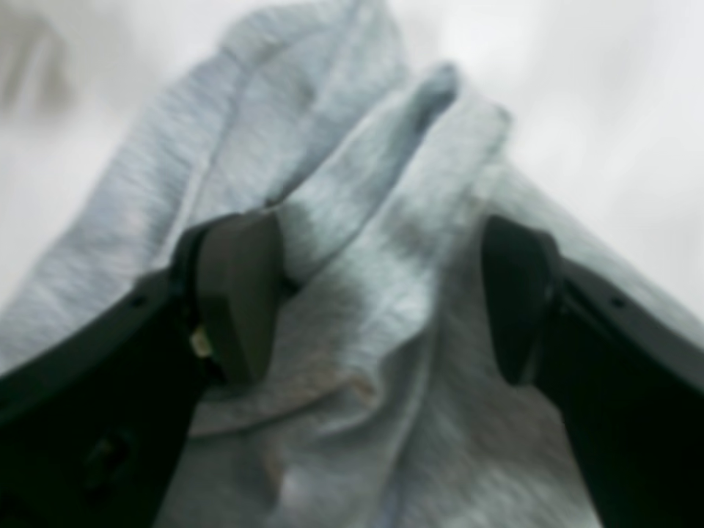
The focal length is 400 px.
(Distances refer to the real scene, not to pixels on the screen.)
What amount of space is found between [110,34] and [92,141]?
5.6 centimetres

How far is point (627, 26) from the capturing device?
13.4 cm

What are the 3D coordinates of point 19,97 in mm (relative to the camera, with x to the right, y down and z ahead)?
(-168, -84, 213)

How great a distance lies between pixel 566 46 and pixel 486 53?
2.9cm

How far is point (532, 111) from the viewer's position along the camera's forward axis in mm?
140

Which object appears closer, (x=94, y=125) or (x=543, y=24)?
(x=543, y=24)

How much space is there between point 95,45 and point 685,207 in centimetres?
26.5

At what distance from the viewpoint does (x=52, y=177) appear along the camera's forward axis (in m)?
0.201

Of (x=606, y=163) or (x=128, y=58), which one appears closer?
(x=606, y=163)

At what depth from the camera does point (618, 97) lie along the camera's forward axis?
0.440 feet

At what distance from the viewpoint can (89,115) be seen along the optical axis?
201 mm

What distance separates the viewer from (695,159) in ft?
0.411

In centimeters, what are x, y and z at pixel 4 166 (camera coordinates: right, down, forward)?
(-17.2, -4.8, 21.0)

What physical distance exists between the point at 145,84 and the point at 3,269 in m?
0.112

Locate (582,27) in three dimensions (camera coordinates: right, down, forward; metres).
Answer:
(0.084, -0.086, 0.139)

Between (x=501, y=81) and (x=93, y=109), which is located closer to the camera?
(x=501, y=81)

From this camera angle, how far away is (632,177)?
0.427 ft

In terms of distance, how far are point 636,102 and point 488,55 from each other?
0.178 feet

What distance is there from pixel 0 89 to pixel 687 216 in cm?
31.3

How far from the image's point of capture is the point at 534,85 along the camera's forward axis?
0.465ft

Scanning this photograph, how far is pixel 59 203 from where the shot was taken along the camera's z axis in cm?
19.8
